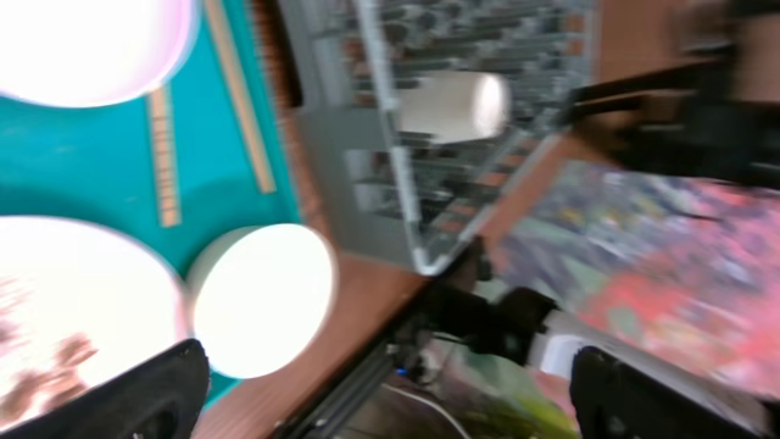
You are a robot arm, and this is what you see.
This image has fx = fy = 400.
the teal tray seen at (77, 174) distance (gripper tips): 23.3 cm.
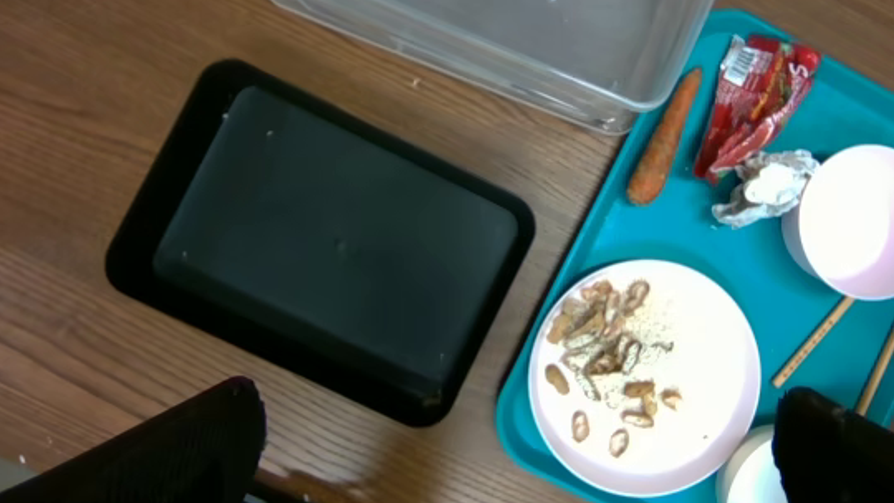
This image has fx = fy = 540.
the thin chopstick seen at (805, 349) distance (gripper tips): 43.3 cm.
